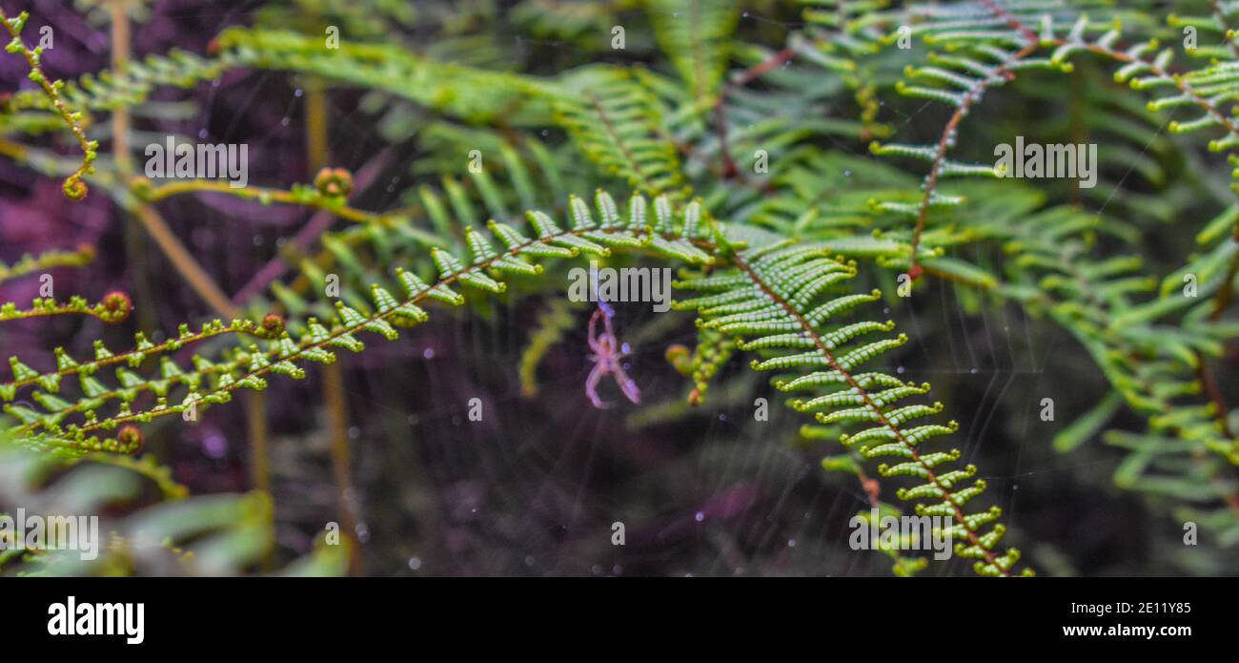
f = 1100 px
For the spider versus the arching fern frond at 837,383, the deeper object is the spider.
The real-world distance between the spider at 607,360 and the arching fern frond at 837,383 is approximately 8.0 centimetres.
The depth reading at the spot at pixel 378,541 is 33.3 centimetres.
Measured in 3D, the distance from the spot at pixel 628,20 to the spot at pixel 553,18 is 2.2 centimetres.
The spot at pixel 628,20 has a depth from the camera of 32.1 centimetres.
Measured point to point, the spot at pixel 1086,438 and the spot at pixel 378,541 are 20.8 centimetres apart.
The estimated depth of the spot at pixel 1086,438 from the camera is 31.1 centimetres.
